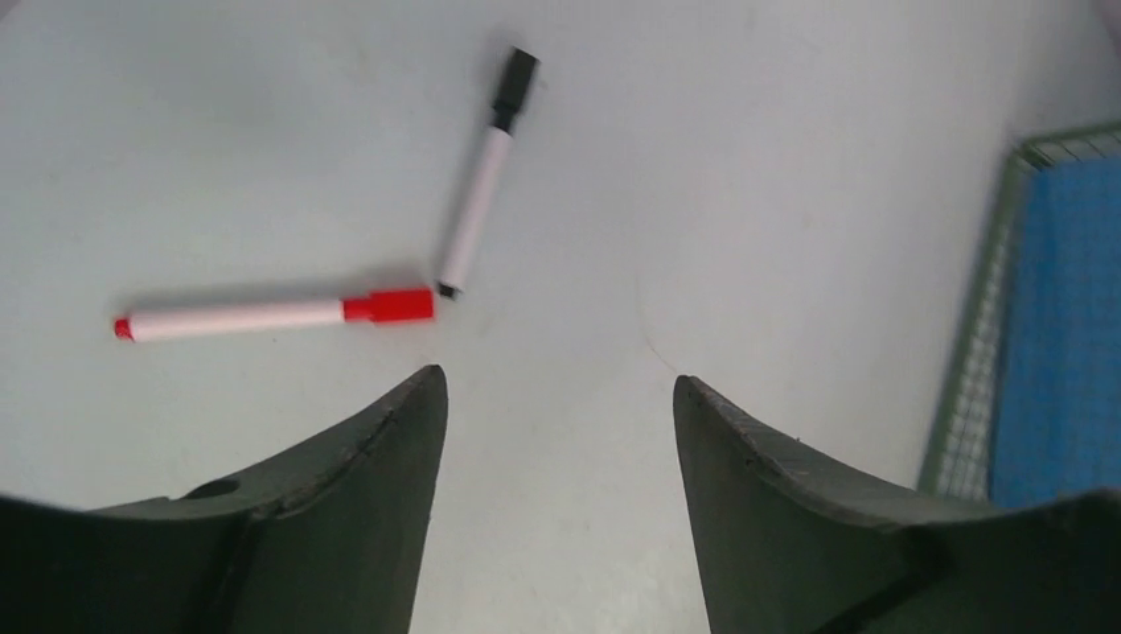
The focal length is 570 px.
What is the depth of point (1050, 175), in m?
0.35
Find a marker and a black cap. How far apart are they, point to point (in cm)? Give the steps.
Marker: pixel (524, 62), depth: about 22.7 cm
Black cap: pixel (512, 95), depth: about 22.6 cm
Gap across the image: about 1.4 cm
Depth gap = 22.7 - 22.6 = 0.1 cm
Total distance = sqrt(gap across the image^2 + depth gap^2) = sqrt(1.4^2 + 0.1^2) = 1.4 cm
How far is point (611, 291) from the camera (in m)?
0.26
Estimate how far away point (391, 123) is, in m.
0.22
